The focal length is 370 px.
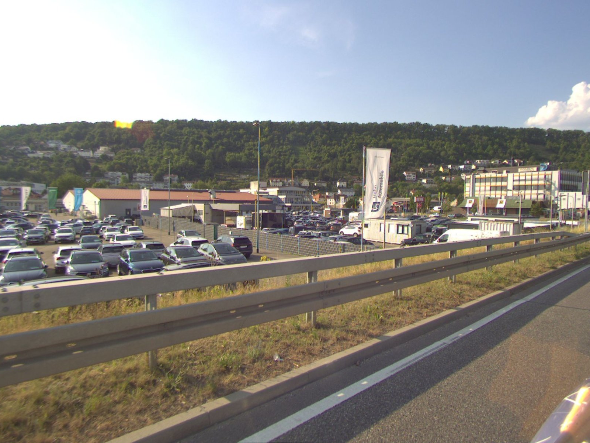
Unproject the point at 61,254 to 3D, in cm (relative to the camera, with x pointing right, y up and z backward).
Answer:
(-1342, -180, -2057)

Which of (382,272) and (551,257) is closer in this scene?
(382,272)

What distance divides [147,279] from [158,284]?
5.25 metres

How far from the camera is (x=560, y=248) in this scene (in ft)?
44.6

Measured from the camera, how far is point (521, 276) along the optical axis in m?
7.90

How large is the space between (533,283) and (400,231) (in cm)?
3493

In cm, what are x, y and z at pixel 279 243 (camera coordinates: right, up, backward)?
(-146, -191, -3393)

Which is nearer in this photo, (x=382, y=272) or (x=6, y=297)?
(x=382, y=272)

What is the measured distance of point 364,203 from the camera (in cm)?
2135

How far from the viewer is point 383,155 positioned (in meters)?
21.5

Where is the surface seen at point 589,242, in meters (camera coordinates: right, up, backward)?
(12.90, -0.87, -16.51)

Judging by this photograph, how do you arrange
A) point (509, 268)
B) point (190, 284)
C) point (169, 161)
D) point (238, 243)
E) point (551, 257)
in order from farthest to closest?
point (169, 161) → point (238, 243) → point (190, 284) → point (551, 257) → point (509, 268)

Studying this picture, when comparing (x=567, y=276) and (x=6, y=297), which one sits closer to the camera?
(x=567, y=276)

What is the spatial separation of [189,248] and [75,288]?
986 centimetres

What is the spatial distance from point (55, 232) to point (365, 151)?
3523 cm

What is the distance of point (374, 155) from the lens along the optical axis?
2139 cm

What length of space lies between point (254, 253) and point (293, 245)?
4.73 m

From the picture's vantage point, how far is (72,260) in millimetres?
17386

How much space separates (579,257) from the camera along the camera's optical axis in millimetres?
11868

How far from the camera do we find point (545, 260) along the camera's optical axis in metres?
10.5

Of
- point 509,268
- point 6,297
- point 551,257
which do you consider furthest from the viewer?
point 551,257

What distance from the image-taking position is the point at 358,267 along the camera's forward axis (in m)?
7.78

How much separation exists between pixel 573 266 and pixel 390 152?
40.7 feet
